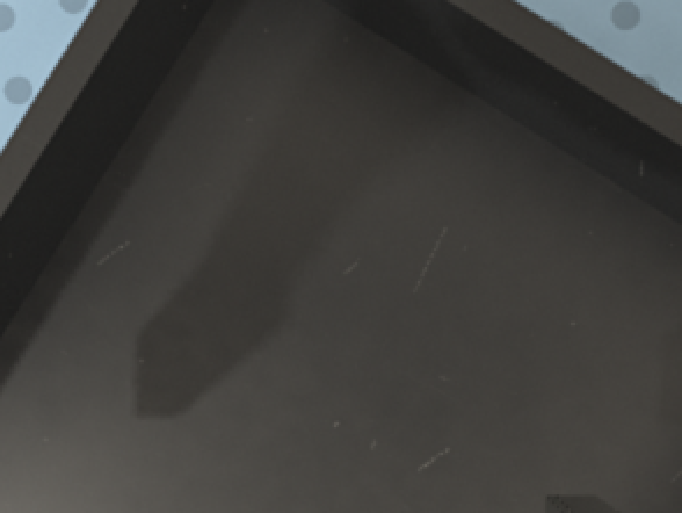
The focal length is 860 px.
the tray located at (390, 363) distance from lens:
20.7cm
3D dist point (307, 340) to the tray located at (390, 363):
2.1cm
lens-to-point (295, 328) distance:
20.7cm
depth to point (15, 502):
20.3cm
point (432, 363) / point (15, 502) distance:
10.7cm
straight-line distance point (307, 107) to point (534, 365):
8.3cm
Euclidean point (295, 328)–point (467, 425):
4.7cm
